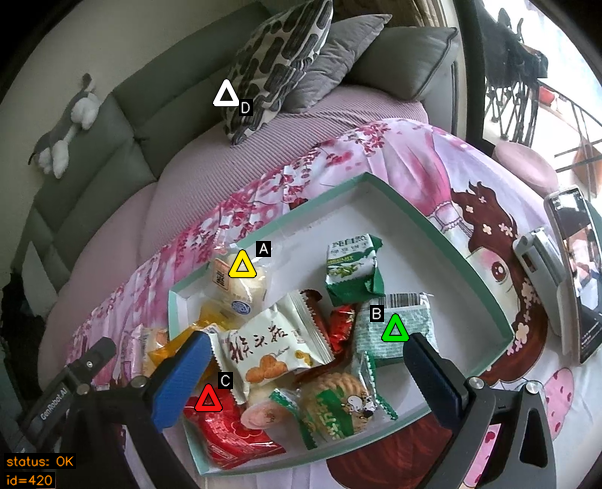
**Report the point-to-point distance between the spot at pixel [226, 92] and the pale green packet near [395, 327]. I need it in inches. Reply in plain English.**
24.4 inches or so.

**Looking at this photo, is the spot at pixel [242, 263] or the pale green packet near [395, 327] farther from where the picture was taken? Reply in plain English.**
Farther: the spot at pixel [242, 263]

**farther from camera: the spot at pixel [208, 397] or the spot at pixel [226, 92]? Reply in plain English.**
The spot at pixel [226, 92] is deeper.

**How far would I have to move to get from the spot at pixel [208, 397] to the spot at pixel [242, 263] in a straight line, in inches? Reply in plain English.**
Estimated: 5.1 inches.

